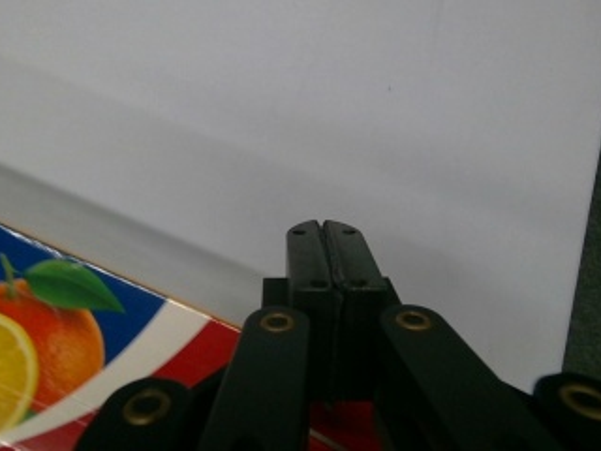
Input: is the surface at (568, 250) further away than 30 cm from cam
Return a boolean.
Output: false
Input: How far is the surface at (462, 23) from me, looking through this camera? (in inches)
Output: That's 7.9 in.
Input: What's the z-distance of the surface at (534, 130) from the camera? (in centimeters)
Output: Around 18.6 cm.
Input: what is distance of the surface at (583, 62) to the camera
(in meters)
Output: It's roughly 0.199 m from the lens.
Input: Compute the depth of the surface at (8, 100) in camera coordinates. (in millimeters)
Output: Roughly 169 mm.
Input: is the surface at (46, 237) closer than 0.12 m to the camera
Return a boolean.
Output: false
